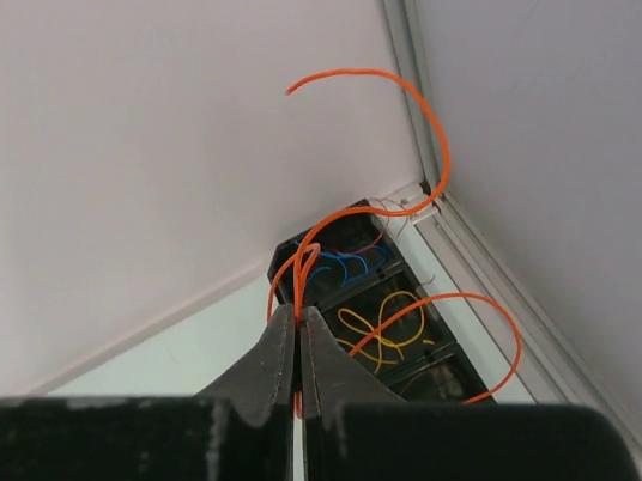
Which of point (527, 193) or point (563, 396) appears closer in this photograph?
point (527, 193)

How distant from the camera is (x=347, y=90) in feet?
1.95

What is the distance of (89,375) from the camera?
748 mm

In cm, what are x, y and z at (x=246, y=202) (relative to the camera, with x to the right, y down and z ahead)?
(-10.6, -5.3, 66.4)

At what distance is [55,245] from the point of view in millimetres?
590

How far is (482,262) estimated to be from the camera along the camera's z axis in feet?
2.15

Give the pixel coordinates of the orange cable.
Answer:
(359, 72)

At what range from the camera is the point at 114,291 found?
688 millimetres

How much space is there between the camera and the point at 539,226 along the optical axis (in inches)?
19.76

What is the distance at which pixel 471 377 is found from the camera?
1.582 feet

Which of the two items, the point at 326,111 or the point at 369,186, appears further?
the point at 369,186

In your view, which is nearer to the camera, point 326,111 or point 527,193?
point 527,193

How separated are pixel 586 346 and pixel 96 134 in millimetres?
599

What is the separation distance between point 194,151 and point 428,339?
355mm

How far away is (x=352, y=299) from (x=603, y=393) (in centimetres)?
29.7

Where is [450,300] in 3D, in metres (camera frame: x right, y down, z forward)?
(0.170, 0.080, 0.620)

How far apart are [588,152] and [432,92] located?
0.886ft

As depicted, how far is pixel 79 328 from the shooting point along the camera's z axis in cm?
71.5
